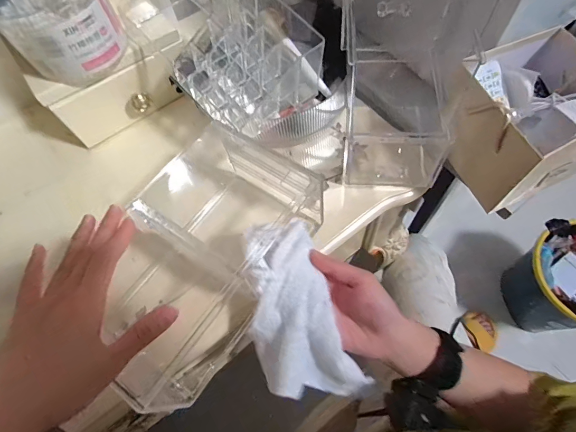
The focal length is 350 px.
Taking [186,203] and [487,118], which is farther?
[186,203]

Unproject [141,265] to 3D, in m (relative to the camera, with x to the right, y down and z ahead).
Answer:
(-0.167, 0.057, 0.421)

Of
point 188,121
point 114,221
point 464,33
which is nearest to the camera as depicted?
point 114,221

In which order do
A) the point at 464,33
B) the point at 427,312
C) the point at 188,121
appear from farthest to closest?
the point at 427,312, the point at 188,121, the point at 464,33

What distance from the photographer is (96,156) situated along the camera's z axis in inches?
19.65

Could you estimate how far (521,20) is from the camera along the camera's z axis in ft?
1.80

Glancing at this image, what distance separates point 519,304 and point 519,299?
0.02 metres

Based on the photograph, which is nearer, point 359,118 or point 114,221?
point 114,221

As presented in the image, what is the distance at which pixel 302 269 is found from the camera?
34.2 centimetres

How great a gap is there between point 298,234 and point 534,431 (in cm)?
29.7

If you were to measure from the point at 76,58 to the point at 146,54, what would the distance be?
83 millimetres

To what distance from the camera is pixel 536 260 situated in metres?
0.81

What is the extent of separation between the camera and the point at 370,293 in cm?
33.4

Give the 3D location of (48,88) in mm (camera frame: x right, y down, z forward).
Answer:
(-273, -146, 430)

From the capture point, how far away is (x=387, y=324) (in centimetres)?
32.8

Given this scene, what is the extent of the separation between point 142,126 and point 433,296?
0.55m

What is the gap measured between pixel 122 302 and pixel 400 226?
44.5 centimetres

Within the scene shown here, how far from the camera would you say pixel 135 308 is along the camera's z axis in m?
0.40

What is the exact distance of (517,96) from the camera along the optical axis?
37.0 cm

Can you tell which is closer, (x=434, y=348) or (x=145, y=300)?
(x=434, y=348)

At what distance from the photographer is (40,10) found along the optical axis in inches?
15.27

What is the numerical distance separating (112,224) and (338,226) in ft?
0.80

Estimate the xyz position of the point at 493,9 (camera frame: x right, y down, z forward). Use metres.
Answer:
(0.211, -0.211, 0.346)
